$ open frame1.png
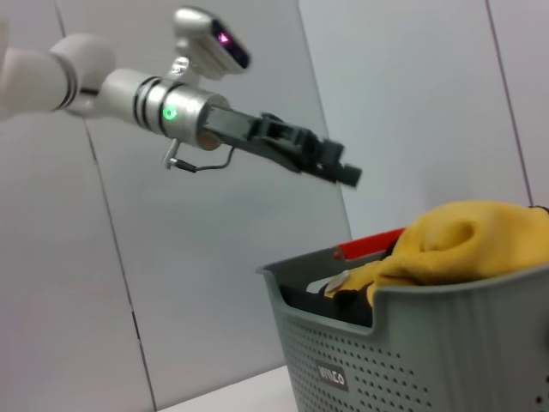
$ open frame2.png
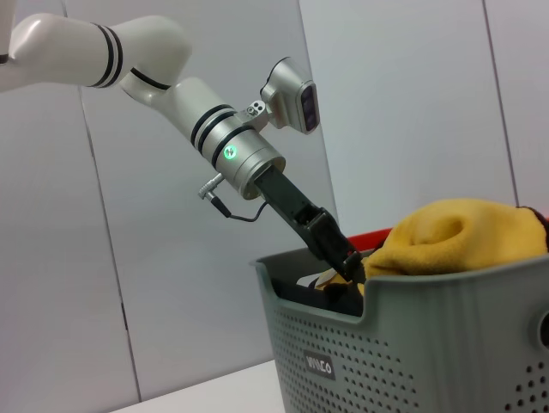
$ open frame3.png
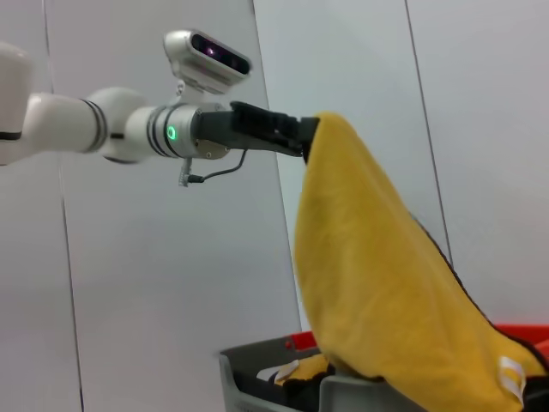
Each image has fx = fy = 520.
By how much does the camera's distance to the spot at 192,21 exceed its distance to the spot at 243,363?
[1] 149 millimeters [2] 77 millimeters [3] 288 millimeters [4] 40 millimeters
[3]
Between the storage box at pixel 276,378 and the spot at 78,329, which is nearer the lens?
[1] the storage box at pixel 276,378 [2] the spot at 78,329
[1]
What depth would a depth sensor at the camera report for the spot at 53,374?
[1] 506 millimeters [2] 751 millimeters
[2]
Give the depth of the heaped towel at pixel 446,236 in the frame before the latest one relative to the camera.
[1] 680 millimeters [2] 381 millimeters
[2]
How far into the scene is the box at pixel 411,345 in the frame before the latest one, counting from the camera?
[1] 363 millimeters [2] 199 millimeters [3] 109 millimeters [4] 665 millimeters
[1]
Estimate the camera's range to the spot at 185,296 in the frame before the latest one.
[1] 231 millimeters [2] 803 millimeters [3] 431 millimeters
[2]
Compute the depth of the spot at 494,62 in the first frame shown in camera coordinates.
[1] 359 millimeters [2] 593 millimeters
[2]
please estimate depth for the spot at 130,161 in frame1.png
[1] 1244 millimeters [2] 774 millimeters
[2]
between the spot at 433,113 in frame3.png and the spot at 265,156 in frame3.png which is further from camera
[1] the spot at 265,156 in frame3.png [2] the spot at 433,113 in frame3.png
[1]
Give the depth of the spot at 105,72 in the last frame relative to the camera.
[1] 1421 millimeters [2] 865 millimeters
[2]
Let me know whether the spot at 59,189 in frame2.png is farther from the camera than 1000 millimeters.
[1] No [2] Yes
[1]
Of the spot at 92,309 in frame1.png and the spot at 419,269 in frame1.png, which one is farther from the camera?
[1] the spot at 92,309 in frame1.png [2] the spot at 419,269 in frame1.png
[1]
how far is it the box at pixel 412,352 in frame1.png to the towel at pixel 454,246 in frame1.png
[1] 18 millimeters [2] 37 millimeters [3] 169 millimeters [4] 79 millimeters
[4]
